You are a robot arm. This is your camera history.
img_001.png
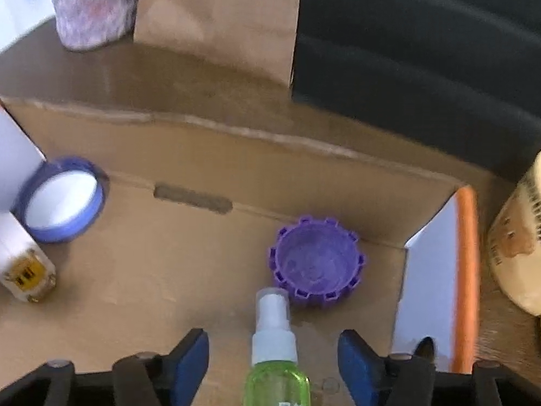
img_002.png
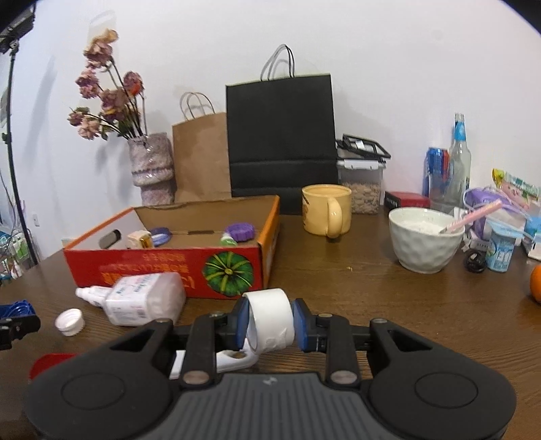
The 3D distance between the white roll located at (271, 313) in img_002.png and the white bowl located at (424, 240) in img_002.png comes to 23.8 cm.
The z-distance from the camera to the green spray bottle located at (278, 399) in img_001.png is 17.3 cm.
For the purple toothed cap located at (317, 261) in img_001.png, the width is 5.4 cm.
